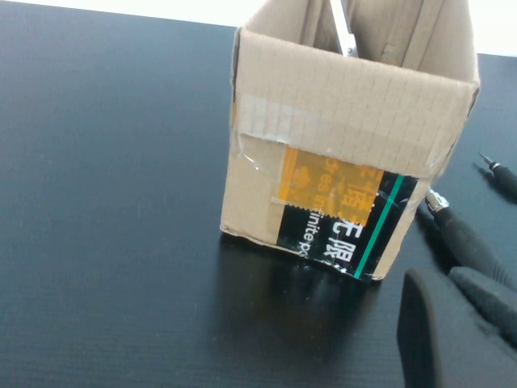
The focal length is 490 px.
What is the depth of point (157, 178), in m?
0.335
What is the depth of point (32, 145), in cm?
34.7
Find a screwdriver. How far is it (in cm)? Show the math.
Position in the image: (472, 254)
Edge pixels: (455, 256), (477, 235)
Span in pixels = sqrt((477 - 455)^2 + (256 - 235)^2) = 30 px
Physical span ≈ 1.8 cm
Distance from the camera = focal length * physical span / span in pixels = 490 * 1.8 / 30 = 29.4 cm
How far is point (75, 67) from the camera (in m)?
0.435
